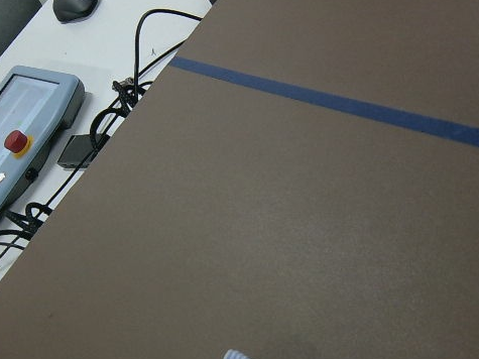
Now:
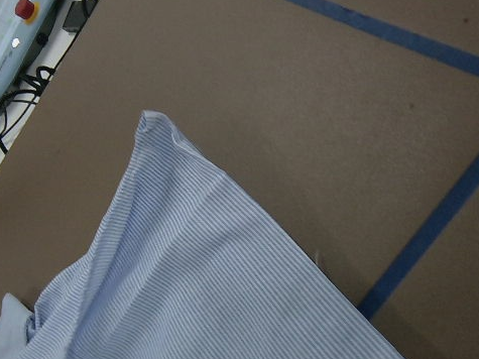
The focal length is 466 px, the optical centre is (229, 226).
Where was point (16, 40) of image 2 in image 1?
[1, 175]
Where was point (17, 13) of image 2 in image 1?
[7, 146]
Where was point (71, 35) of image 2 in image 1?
[67, 171]
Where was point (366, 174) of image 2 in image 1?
out of view
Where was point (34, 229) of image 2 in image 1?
out of view
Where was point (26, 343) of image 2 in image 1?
out of view
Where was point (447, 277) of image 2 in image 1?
out of view
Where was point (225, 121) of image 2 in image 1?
[317, 280]
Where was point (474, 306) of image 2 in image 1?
out of view
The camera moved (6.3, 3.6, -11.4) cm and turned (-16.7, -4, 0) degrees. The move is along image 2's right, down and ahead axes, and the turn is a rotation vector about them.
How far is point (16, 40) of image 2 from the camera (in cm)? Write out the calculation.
Match in image 1: (1, 175)
Lens distortion: small
Corrected for the turn = (1, 175) rotated by (16.7, 4, 0) degrees = (24, 33)
Disparity in x = 24 - 16 = 8 px, too small to triangulate
Depth by eye ≈ 70.0 cm
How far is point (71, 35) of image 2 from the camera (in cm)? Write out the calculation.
Match in image 1: (67, 171)
Lens distortion: small
Corrected for the turn = (67, 171) rotated by (16.7, 4, 0) degrees = (91, 27)
Disparity in x = 91 - 71 = 20 px
Pixels from centre = 91 - 229 = -138 px
Depth = (focal length · move right - pixels from centre · move ahead) / disparity = (466 · 6.3 - (-138) · (-11.4)) / 20 = (2935.8 - 1573.2) / 20 = 1362.6 / 20 = 68.1 cm
